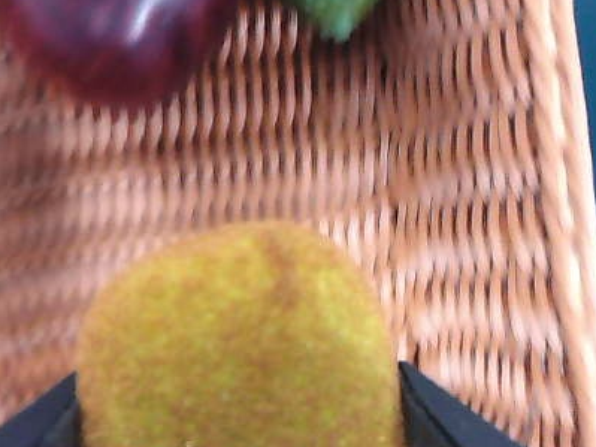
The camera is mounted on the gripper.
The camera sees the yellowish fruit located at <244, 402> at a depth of 4.0 inches.
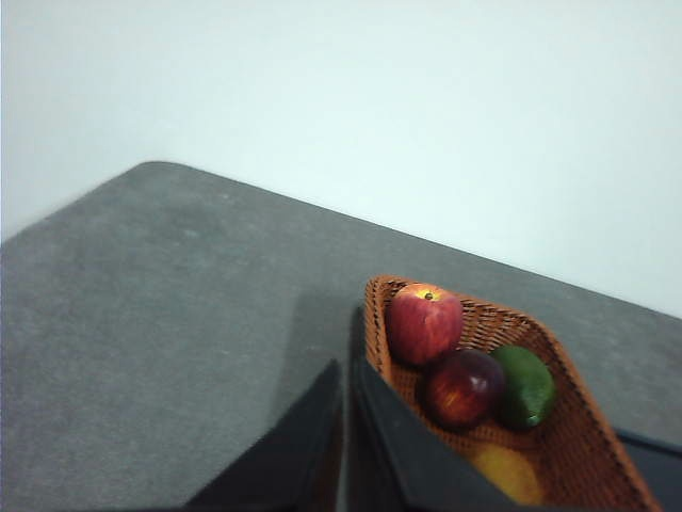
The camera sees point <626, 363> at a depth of 24.4 inches.
